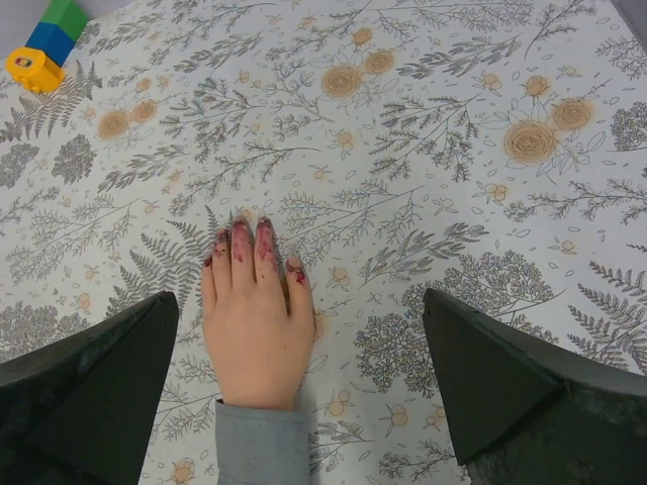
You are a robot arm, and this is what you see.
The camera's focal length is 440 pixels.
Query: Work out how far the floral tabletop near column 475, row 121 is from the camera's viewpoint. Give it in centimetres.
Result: 38.7
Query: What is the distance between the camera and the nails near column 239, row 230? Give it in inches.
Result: 15.0
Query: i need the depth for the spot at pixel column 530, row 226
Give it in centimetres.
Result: 34.8
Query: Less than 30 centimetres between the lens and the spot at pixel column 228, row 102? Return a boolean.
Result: false
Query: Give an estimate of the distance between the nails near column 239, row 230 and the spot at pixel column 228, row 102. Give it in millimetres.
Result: 158
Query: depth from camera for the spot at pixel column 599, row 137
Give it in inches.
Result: 14.1
